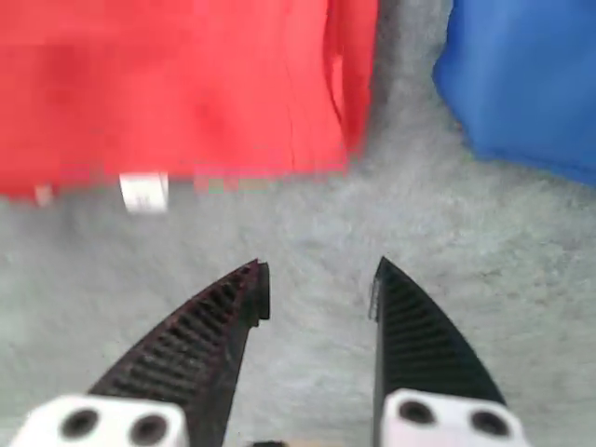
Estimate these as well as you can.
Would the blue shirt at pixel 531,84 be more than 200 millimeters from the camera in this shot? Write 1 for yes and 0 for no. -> 0
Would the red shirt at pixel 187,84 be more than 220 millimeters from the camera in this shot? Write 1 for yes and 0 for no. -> 0
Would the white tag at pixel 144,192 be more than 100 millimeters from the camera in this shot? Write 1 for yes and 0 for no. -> 1
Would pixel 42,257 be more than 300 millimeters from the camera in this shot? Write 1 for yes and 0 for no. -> 0
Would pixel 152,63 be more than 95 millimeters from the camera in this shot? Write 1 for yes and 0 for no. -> 1
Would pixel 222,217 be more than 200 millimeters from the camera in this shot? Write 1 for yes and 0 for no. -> 0
